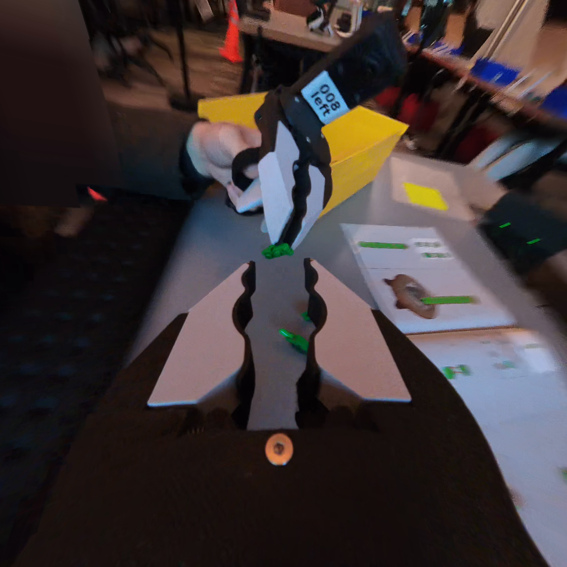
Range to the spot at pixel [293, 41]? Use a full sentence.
The distance between the lens and the spot at pixel [293, 41] is 1176 millimeters.

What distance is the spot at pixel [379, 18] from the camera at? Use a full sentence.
The spot at pixel [379, 18] is at a depth of 162 millimeters.

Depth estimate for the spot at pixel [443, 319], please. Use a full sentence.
The estimated depth of the spot at pixel [443, 319] from the camera is 285 millimeters.

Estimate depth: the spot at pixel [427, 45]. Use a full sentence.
From the lens, the spot at pixel [427, 45] is about 2816 millimeters away.

